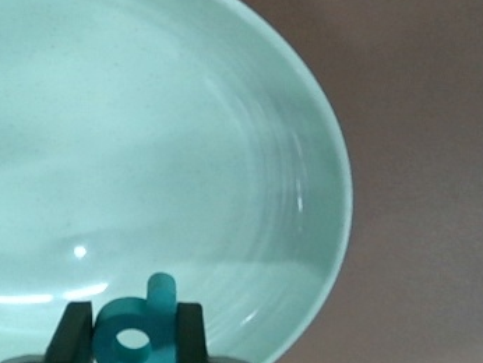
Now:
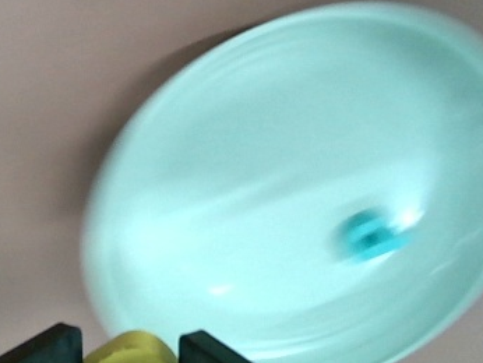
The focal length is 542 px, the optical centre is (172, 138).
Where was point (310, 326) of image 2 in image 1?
out of view
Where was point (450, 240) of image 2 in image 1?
[245, 289]
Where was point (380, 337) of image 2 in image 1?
out of view
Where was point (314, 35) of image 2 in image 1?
out of view
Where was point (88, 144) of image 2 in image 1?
out of view
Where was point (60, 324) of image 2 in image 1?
on the gripper
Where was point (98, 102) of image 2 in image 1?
out of view
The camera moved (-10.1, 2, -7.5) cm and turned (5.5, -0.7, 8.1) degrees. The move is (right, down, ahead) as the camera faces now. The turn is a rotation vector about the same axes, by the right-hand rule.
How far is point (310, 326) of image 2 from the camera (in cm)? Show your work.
Same point in image 1: out of view, so can't triangulate
Estimated depth ≈ 28.4 cm
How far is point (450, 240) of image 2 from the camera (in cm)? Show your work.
Same point in image 1: (245, 289)
Lens distortion: small
Without the rotation = (245, 289) rotated by (-5.5, 0.7, -8.1) degrees = (279, 334)
Disparity in x = 279 − 450 = -171 px
Pixels from centre = 279 − 172 = 107 px
Depth = (focal length × move right − pixels from centre × move ahead) ÷ disparity = (542 × (-10.1) − 107 × (-7.5)) ÷ (-171) = (-5474.2 − (-802.5)) ÷ (-171) = -4671.7 ÷ (-171) = 27.3 cm
